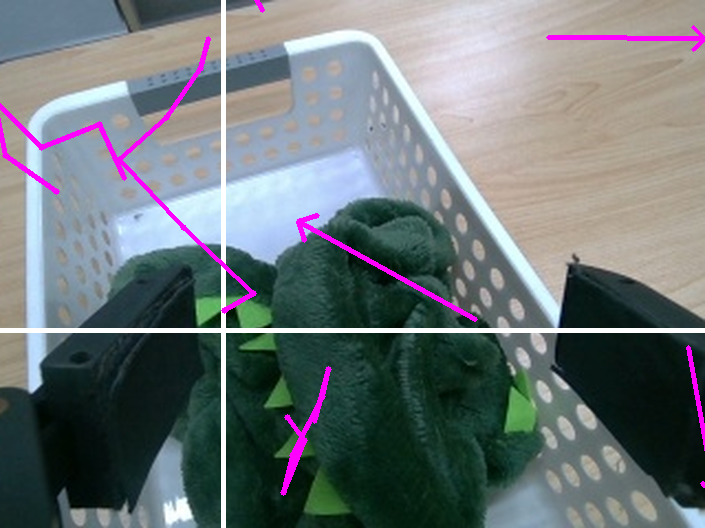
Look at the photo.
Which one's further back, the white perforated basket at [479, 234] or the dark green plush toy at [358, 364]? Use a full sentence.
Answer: Ranking the white perforated basket at [479, 234] and the dark green plush toy at [358, 364] by depth, the farther comes out as the white perforated basket.
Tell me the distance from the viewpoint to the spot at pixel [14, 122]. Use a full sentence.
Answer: Seen from the camera, the spot at pixel [14, 122] lies at a depth of 315 mm.
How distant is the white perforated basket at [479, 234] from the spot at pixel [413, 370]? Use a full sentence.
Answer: The actual distance between the spot at pixel [413, 370] and the white perforated basket at [479, 234] is close to 76 mm.
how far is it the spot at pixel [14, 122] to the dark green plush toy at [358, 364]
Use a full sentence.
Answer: Measured point to point, the spot at pixel [14, 122] and the dark green plush toy at [358, 364] are 327 mm apart.
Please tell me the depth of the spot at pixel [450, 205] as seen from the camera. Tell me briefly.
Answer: The spot at pixel [450, 205] sits 204 mm from the camera.
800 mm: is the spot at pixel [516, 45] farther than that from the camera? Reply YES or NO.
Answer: NO
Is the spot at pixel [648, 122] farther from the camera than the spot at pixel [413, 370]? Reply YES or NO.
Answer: YES
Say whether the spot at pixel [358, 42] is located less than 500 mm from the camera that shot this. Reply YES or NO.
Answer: YES
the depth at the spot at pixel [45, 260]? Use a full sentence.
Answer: The spot at pixel [45, 260] lies at roughly 173 mm from the camera.
